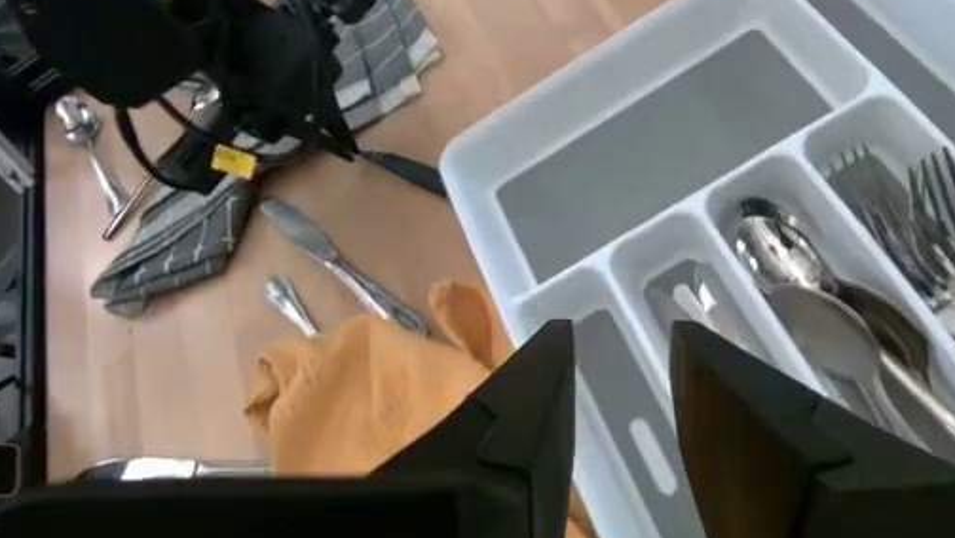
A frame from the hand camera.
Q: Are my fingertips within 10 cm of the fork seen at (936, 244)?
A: nope
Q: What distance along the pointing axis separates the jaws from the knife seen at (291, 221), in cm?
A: The forward offset of the knife seen at (291, 221) from the gripper's fingertips along the gripper's pointing direction is 37.3 cm.
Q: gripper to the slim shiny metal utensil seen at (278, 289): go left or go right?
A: The side of the gripper that the slim shiny metal utensil seen at (278, 289) is on is the left.
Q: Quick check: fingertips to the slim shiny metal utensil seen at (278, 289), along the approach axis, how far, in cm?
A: To be level with the slim shiny metal utensil seen at (278, 289), the gripper must still advance 33.3 cm.
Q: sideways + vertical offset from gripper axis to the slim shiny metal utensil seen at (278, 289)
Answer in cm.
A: To line the gripper up with the slim shiny metal utensil seen at (278, 289) in its own frame, it should move 23.1 cm left and 14.0 cm down.
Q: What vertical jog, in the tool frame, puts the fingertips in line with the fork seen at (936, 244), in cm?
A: The gripper's vertical error to the fork seen at (936, 244), expressed in its own frame, is 5.0 cm down.
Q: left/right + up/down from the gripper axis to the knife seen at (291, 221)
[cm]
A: The in-plane displacement from the gripper axis to the knife seen at (291, 221) amounts to 23.1 cm left and 9.8 cm down.
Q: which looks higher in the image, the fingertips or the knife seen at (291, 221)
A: The knife seen at (291, 221) is higher in the image.
